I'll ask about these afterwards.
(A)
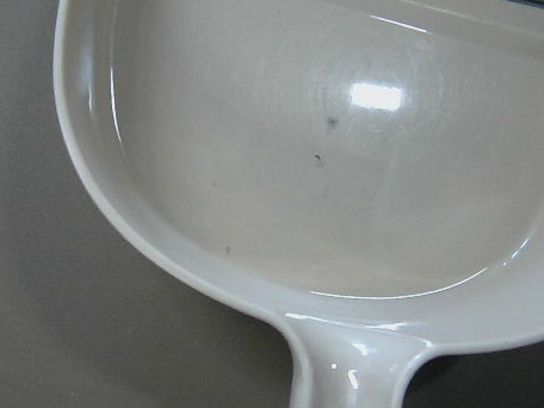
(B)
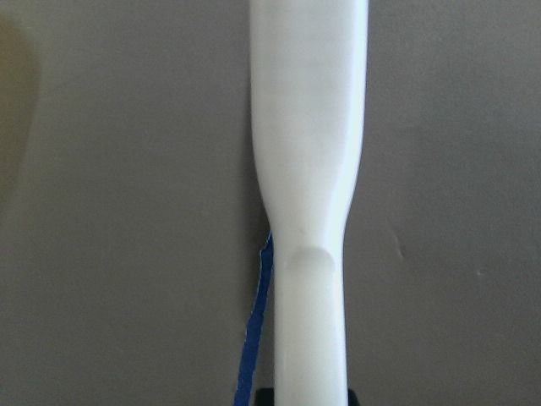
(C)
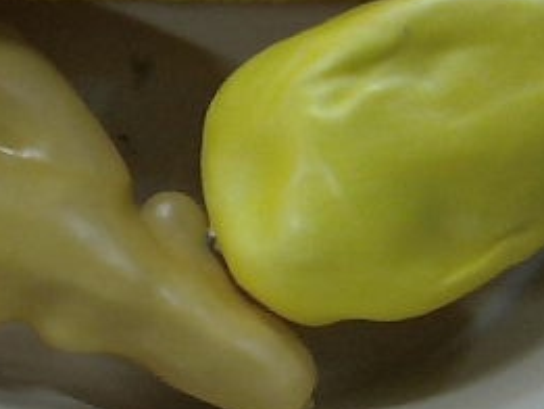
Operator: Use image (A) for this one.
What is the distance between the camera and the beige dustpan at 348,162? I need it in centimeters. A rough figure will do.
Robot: 23 centimetres
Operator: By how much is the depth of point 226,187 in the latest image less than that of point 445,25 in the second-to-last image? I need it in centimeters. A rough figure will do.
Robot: 5 centimetres
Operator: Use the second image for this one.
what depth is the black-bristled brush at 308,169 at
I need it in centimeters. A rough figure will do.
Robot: 17 centimetres
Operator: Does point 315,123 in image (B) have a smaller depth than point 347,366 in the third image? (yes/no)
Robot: Yes
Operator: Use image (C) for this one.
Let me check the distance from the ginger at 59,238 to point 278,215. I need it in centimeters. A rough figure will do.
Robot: 4 centimetres
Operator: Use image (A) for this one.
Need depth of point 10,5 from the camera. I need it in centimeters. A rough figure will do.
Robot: 22 centimetres
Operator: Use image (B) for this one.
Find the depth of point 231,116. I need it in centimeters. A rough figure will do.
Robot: 25 centimetres
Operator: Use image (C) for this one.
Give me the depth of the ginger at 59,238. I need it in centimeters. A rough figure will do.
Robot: 17 centimetres
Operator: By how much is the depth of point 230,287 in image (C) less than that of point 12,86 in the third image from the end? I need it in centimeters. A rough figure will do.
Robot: 3 centimetres
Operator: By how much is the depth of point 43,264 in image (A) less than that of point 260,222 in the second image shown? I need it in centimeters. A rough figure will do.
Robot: 5 centimetres
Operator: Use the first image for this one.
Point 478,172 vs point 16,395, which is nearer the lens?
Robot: Point 16,395
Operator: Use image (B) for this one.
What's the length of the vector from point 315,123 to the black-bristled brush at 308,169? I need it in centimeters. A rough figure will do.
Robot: 2 centimetres
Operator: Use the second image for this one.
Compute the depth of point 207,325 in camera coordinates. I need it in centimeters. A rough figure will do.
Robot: 26 centimetres
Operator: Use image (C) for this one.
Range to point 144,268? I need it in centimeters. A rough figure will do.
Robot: 17 centimetres
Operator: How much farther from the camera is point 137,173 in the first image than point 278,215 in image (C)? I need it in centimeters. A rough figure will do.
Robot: 5 centimetres
